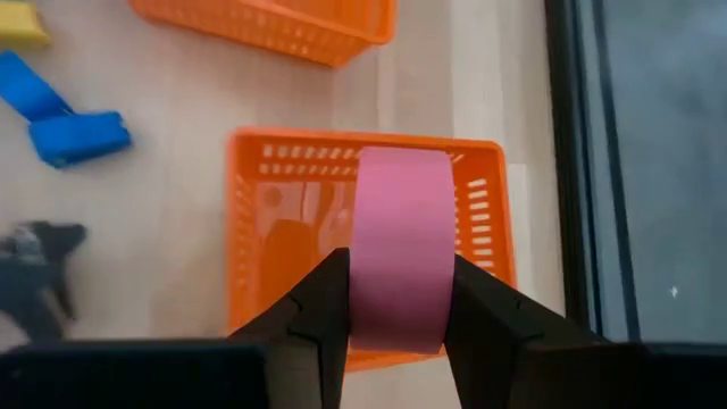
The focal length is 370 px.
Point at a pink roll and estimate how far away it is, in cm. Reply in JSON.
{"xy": [402, 242], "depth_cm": 8.4}
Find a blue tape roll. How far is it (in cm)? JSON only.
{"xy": [28, 94], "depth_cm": 16.9}
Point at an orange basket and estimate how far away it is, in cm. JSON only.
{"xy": [291, 165], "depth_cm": 20.3}
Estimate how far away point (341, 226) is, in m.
0.231
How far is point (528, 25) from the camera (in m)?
0.315
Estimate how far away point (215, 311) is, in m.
0.203
